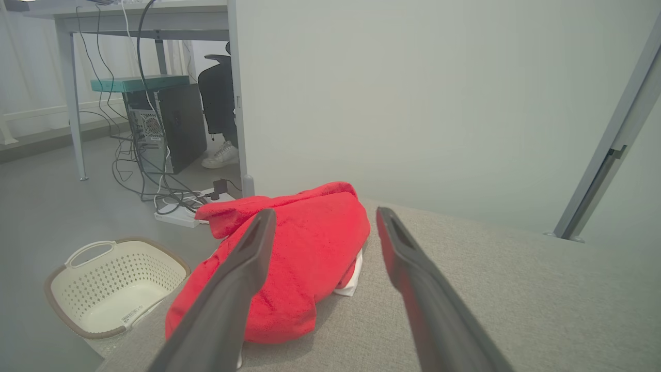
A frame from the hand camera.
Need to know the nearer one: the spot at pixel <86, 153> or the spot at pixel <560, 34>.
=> spot at pixel <560, 34>
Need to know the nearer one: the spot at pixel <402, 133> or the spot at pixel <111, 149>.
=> spot at pixel <402, 133>
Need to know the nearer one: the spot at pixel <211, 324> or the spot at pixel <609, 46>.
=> spot at pixel <211, 324>
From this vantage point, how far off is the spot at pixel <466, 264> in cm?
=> 34.0
